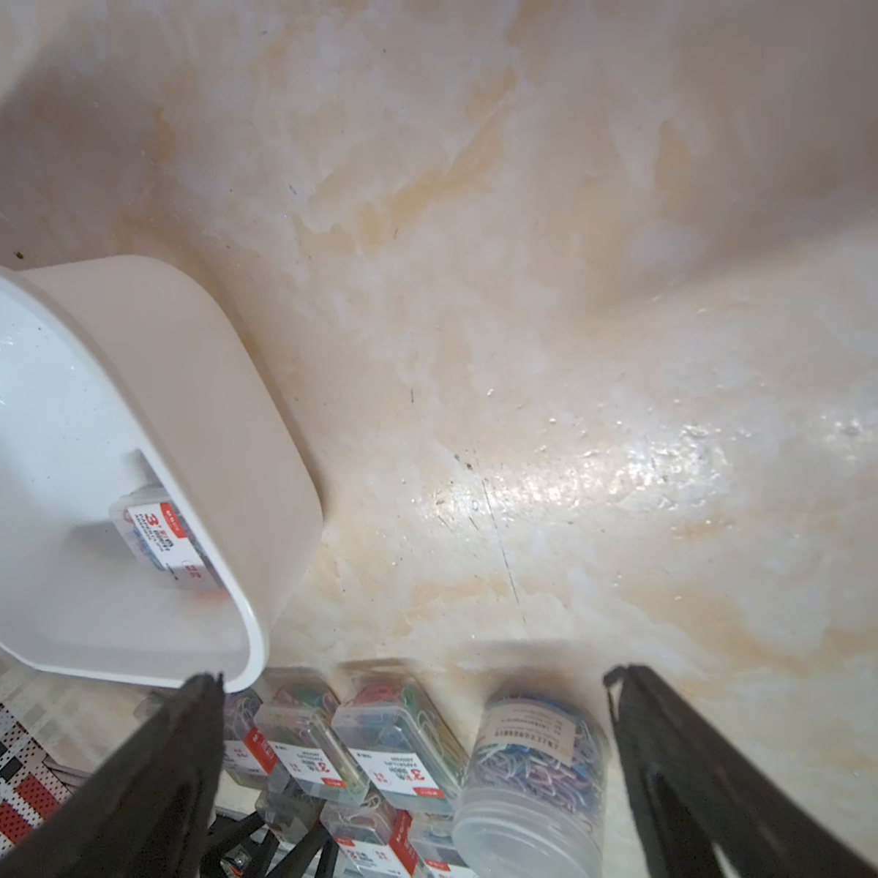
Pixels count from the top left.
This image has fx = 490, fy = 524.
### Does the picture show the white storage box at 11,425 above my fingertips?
Yes.

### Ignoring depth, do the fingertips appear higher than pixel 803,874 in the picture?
Yes.

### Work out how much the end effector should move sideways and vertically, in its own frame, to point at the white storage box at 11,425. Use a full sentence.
In gripper coordinates, pointing the fingers straight at the white storage box at 11,425 calls for a shift of 0.240m left and 0.038m down.

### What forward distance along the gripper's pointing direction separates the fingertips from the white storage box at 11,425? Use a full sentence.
The approach depth from the fingertips to the white storage box at 11,425 is about 0.197m.

